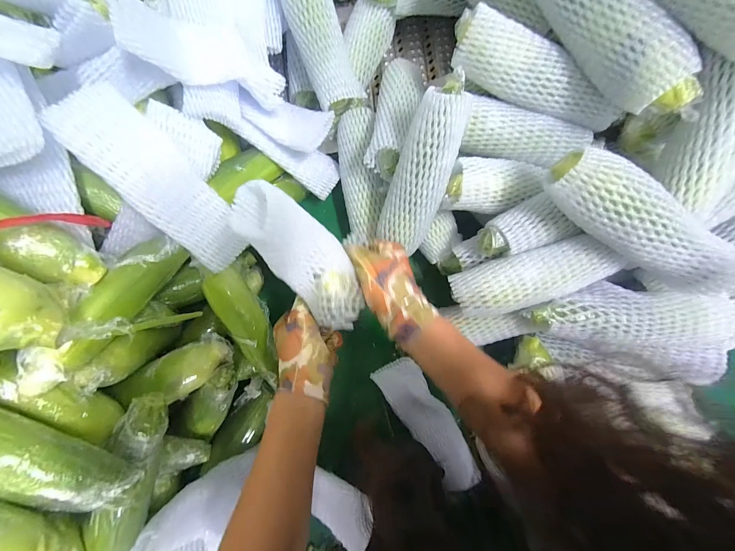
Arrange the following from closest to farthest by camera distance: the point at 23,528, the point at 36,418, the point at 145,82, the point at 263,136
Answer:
the point at 23,528
the point at 36,418
the point at 145,82
the point at 263,136

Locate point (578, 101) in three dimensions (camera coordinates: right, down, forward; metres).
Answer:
(0.251, -0.206, 0.373)

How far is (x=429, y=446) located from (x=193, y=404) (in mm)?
336

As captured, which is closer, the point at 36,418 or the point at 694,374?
the point at 36,418

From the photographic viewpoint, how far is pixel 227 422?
47.5cm

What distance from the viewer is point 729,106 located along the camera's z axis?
0.303 metres

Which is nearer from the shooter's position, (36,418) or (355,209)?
(36,418)

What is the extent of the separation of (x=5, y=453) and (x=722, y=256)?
66.7 cm

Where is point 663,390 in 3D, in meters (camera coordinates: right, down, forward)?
(0.404, 0.157, 0.430)

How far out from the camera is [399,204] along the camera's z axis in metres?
0.400

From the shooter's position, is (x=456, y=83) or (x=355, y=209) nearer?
(x=456, y=83)

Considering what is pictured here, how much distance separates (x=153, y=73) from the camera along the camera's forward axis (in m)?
0.372

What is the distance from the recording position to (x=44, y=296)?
24.1 cm

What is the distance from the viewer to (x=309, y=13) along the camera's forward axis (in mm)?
412

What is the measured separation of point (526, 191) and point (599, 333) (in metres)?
0.194

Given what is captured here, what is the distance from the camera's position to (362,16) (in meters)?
0.467

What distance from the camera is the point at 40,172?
0.310 m

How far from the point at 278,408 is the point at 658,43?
19.93 inches

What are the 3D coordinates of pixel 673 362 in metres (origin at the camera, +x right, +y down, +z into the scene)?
(0.397, 0.113, 0.409)

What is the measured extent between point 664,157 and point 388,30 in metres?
0.418

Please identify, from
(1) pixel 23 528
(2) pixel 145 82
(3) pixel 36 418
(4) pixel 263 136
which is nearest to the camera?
(1) pixel 23 528

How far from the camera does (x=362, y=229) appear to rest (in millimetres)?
474

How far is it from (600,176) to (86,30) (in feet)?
1.698
